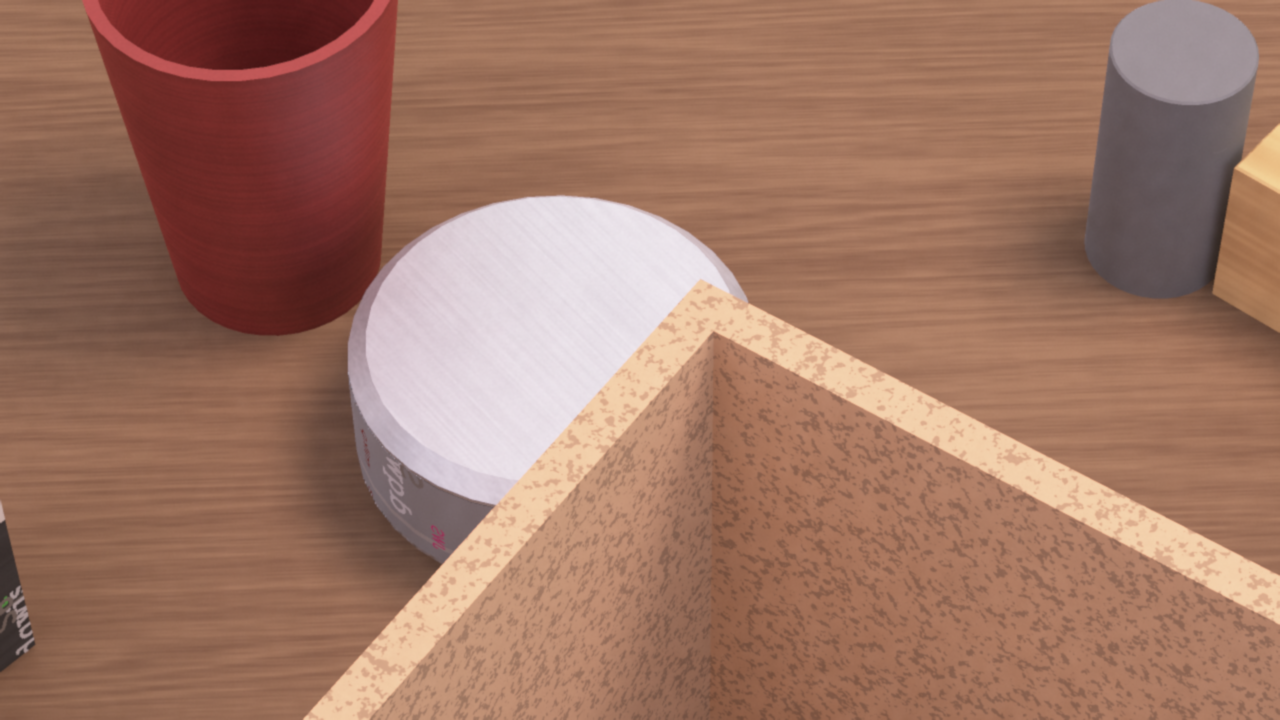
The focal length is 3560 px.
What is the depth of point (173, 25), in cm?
76.4
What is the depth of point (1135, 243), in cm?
77.2
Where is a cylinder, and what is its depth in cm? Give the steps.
Location: (1169, 146)
Endpoints: (1098, 138), (1241, 159)
Apparent span = sqrt((1241 - 1098)^2 + (159 - 138)^2) = 145 px
Actual span: about 3.0 cm
Depth = focal length * actual span / apparent span = 3560 * 3.0 / 145 = 73.7 cm
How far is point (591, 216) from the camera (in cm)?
75.5
